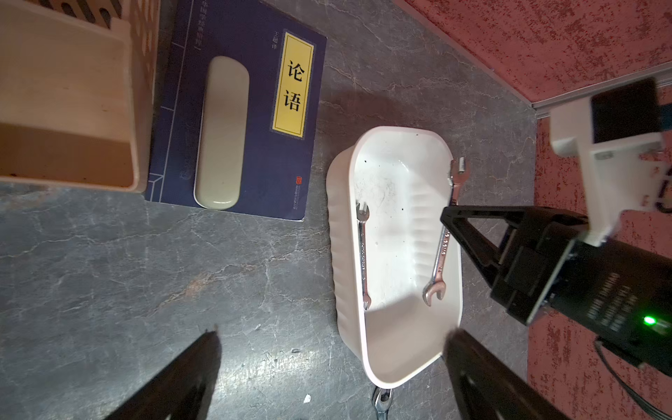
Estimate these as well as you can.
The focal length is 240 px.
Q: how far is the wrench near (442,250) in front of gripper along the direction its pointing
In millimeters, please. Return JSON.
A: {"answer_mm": 157}
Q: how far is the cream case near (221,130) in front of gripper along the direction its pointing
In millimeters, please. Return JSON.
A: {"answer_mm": 112}
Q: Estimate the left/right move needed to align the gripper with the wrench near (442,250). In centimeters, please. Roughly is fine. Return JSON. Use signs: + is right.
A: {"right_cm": 12}
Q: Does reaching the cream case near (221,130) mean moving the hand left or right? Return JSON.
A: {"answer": "left"}
